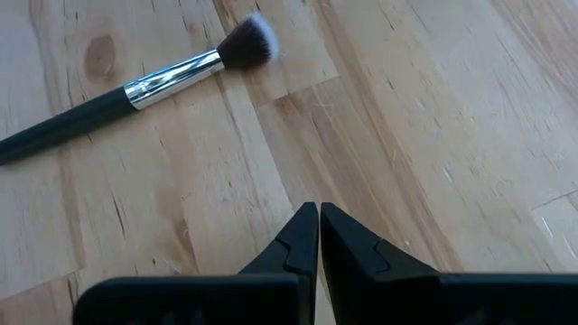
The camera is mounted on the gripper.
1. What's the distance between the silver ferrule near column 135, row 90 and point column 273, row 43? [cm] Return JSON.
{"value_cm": 6.8}
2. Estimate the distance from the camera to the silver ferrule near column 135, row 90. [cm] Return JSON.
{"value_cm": 13.2}
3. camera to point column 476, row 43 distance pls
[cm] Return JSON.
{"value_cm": 14.0}
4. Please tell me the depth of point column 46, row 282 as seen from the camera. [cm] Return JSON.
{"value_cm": 11.7}
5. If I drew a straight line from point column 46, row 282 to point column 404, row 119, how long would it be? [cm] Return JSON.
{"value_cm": 16.4}
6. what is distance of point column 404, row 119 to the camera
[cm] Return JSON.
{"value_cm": 13.0}
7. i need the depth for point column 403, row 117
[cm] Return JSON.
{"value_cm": 13.1}
